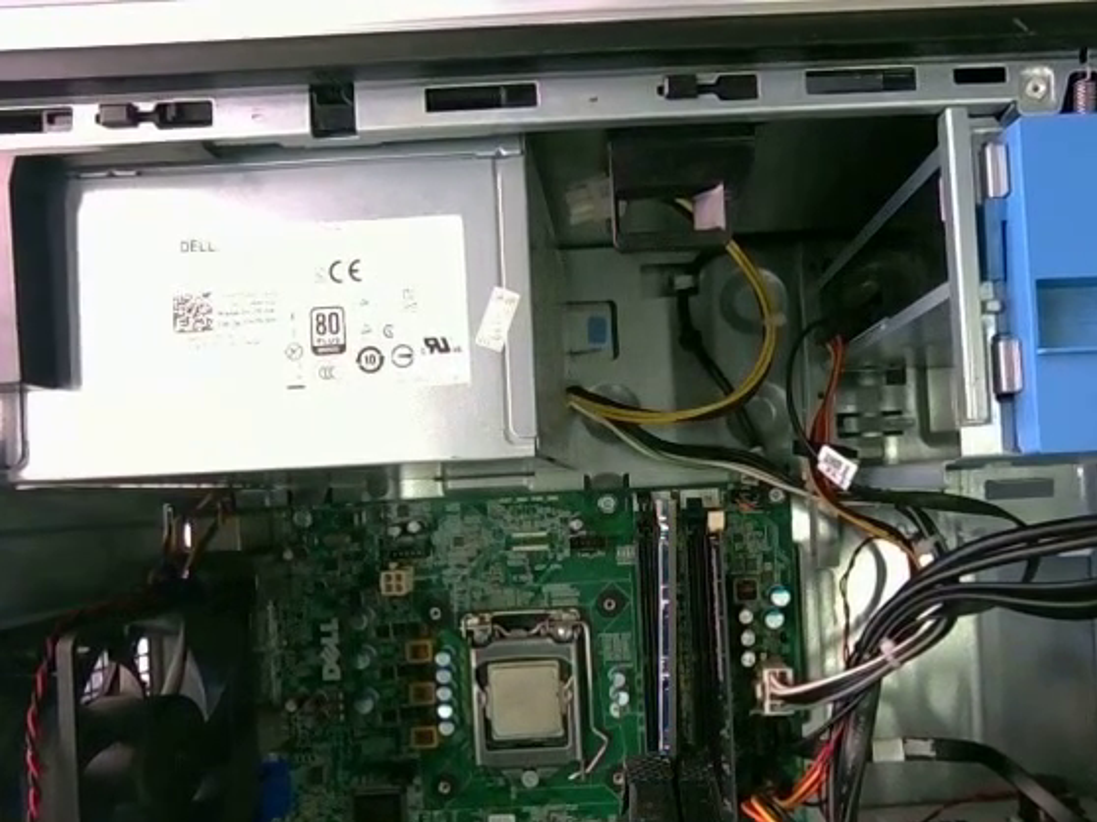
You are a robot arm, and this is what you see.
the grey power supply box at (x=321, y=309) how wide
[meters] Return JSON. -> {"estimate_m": 0.08}
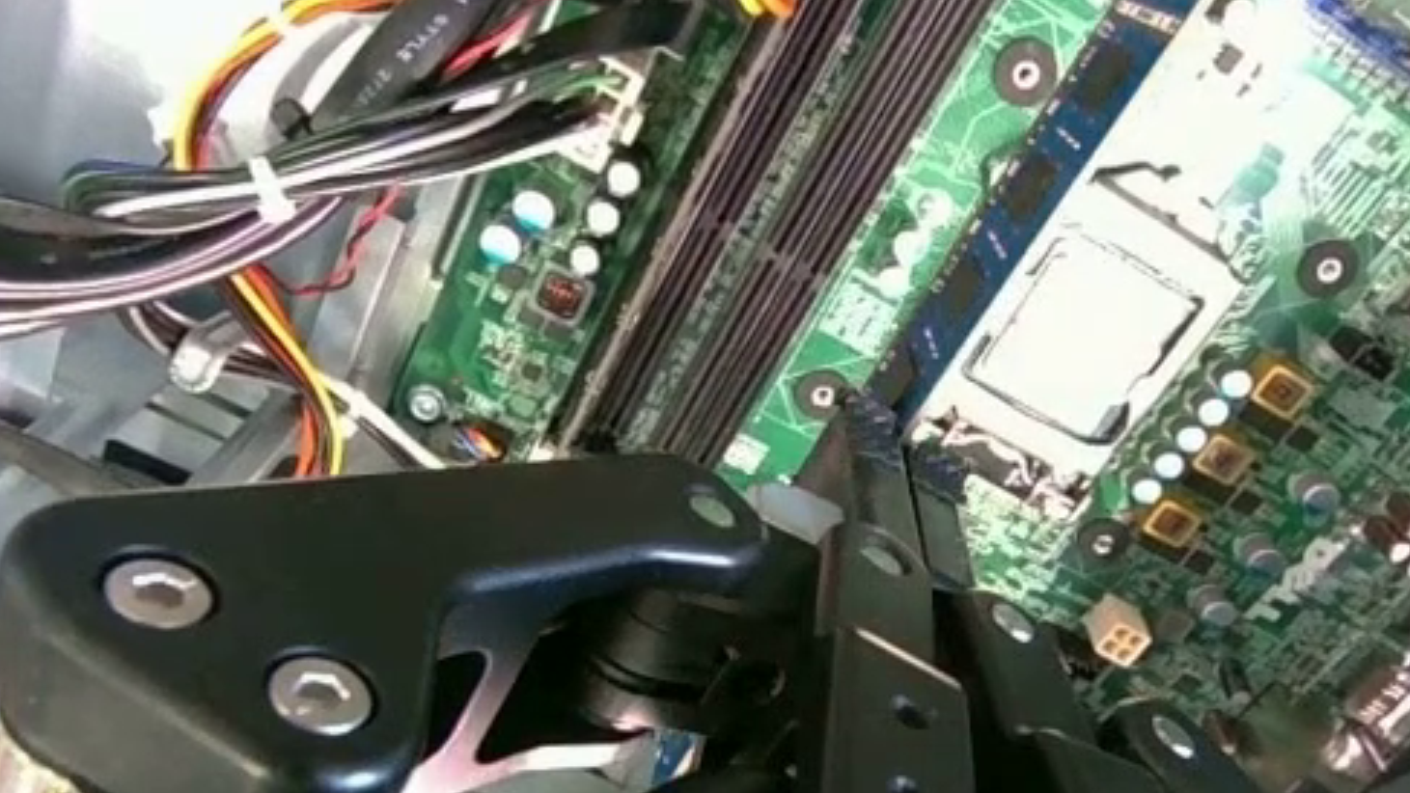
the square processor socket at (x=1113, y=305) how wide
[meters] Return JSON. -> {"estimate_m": 0.04}
